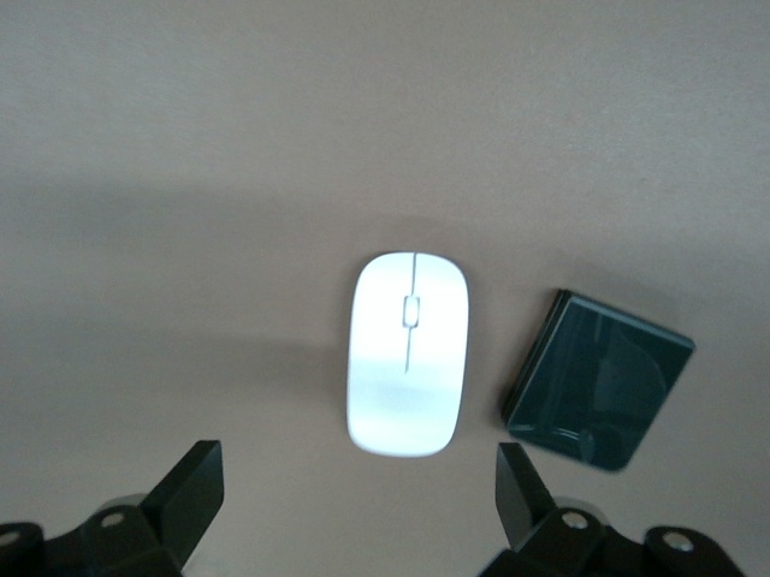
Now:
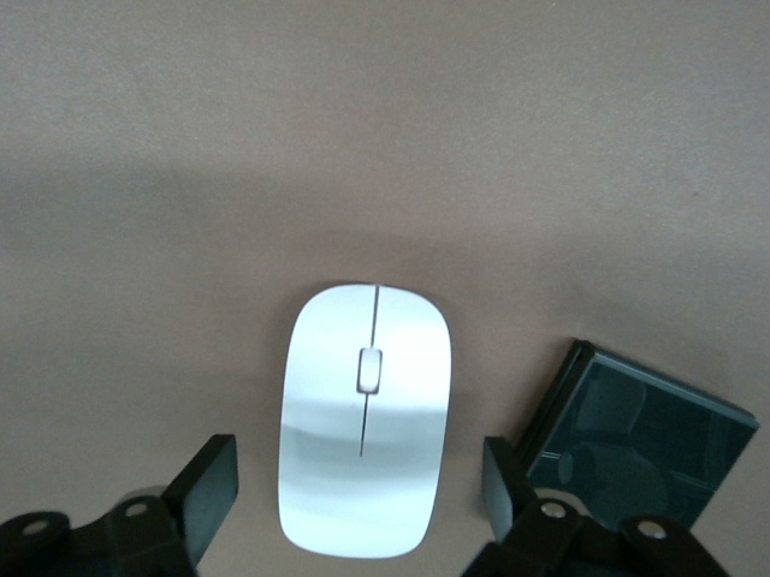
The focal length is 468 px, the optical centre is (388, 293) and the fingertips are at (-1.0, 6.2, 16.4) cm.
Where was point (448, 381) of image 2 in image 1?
[466, 321]
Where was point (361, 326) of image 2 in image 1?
[404, 281]
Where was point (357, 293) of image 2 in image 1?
[400, 259]
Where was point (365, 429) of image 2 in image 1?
[409, 352]
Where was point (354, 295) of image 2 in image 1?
[398, 260]
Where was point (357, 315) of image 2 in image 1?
[401, 274]
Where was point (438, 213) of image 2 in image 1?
[455, 200]
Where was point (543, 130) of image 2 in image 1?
[528, 138]
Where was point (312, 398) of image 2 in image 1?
[371, 334]
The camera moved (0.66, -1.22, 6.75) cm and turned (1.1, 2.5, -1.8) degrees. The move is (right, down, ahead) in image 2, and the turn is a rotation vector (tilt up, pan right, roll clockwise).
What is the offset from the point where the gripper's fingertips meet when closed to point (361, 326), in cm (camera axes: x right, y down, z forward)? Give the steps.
In image 1: (404, 281)
Lens distortion: small
Corrected for the turn = (404, 281) rotated by (-1.1, -2.5, 1.8) degrees = (384, 290)
Parallax in y = 290 - 326 = -36 px
Pixels from centre = 290 - 293 = -3 px
Depth = (focal length * move down - pixels from centre * move ahead) / parallax = (468 * (-1.22) - (-3) * 6.75) / (-36) = (-570.96 - (-20.25)) / (-36) = -550.71 / (-36) = 15.3 cm
Right of the camera = (x - centre x) * depth / focal length = (361 - 388) * 15.3 / 468 = -0.9 cm
Down from the camera = (y - centre y) * depth / focal length = (326 - 293) * 15.3 / 468 = 1.1 cm
Offset = (right, down, depth) - fingertips = (-0.9, 1.1, 15.3) - (-1.0, 6.2, 16.4) = (0.1, -5.1, -1.1) cm
Between the fingers? no
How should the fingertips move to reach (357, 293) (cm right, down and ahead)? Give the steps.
In image 1: (400, 259)
Lens distortion: small
Corrected for the turn = (400, 259) rotated by (-1.1, -2.5, 1.8) degrees = (380, 268)
Parallax in y = 268 - 293 = -25 px
Pixels from centre = 268 - 293 = -25 px
Depth = (focal length * move down - pixels from centre * move ahead) / parallax = (468 * (-1.22) - (-25) * 6.75) / (-25) = (-570.96 - (-168.75)) / (-25) = -402.21 / (-25) = 16.1 cm
Right of the camera = (x - centre x) * depth / focal length = (357 - 388) * 16.1 / 468 = -1.1 cm
Down from the camera = (y - centre y) * depth / focal length = (293 - 293) * 16.1 / 468 = 0.0 cm
Offset = (right, down, depth) - fingertips = (-1.1, 0.0, 16.1) - (-1.0, 6.2, 16.4) = (-0.1, -6.2, -0.3) cm
Between the fingers? no
